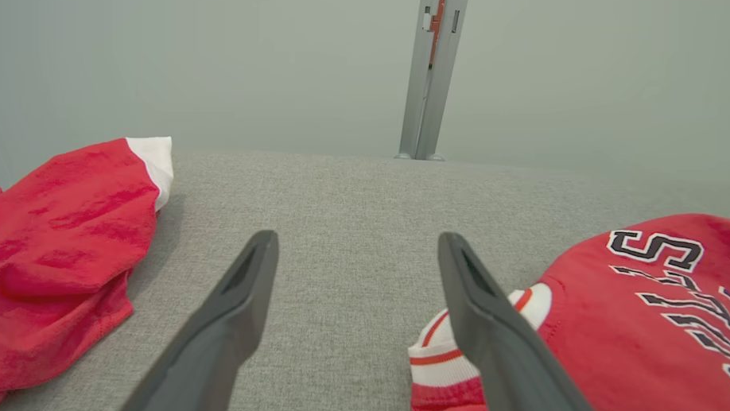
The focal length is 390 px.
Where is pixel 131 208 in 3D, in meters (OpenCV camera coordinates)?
(-0.147, 0.002, 0.235)

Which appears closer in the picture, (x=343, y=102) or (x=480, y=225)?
(x=480, y=225)

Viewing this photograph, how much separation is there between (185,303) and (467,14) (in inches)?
24.98

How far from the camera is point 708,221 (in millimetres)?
276

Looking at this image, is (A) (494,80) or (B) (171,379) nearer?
(B) (171,379)

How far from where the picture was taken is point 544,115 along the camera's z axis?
29.76 inches

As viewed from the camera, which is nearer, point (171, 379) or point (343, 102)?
point (171, 379)

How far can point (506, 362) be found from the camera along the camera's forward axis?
70 millimetres

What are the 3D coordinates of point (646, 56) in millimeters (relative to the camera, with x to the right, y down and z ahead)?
(500, -265, 712)

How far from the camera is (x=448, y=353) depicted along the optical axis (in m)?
0.170

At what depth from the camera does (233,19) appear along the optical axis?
629mm

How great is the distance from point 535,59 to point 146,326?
2.377ft

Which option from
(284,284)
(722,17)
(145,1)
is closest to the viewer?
(284,284)

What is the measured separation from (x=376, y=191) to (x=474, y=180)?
0.113 metres

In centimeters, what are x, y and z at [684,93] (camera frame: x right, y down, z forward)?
(60.4, -21.2, 75.4)

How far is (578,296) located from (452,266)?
122mm

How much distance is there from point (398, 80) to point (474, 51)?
138 mm

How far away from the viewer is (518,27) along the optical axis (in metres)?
0.674

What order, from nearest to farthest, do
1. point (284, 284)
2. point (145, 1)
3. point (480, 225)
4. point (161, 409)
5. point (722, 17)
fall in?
point (161, 409)
point (284, 284)
point (480, 225)
point (145, 1)
point (722, 17)

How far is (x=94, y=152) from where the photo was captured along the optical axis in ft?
0.890

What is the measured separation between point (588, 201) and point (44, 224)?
1.447ft

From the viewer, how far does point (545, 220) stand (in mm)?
341

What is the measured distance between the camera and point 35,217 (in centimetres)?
21.8
